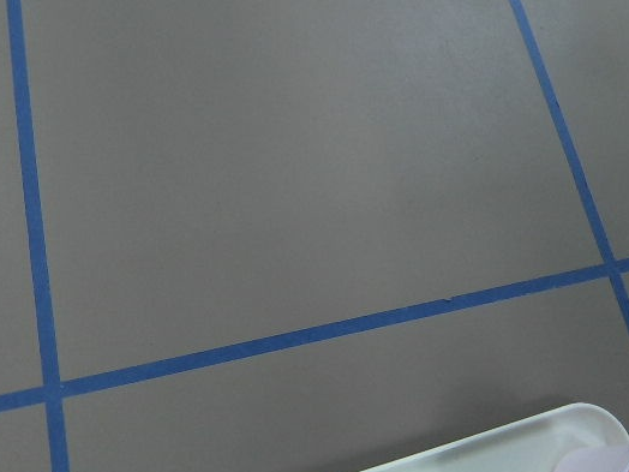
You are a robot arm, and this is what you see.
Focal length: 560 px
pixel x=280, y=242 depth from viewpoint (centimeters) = 39.2
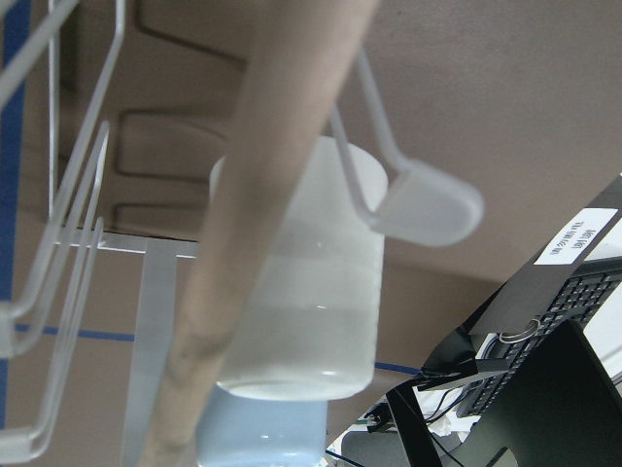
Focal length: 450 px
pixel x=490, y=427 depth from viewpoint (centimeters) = 55.9
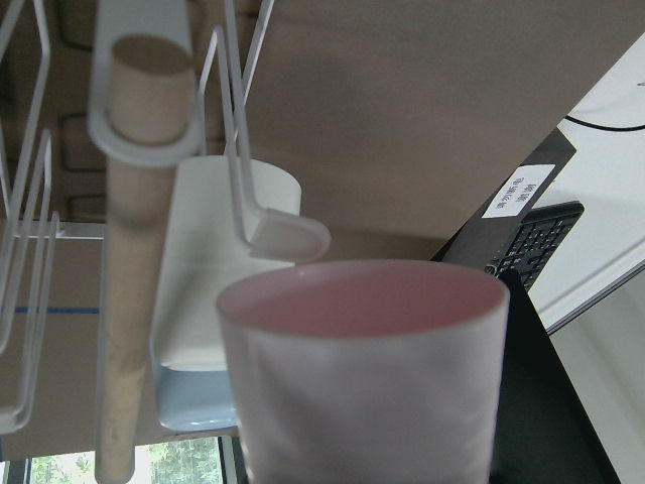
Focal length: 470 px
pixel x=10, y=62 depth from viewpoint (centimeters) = 23.4
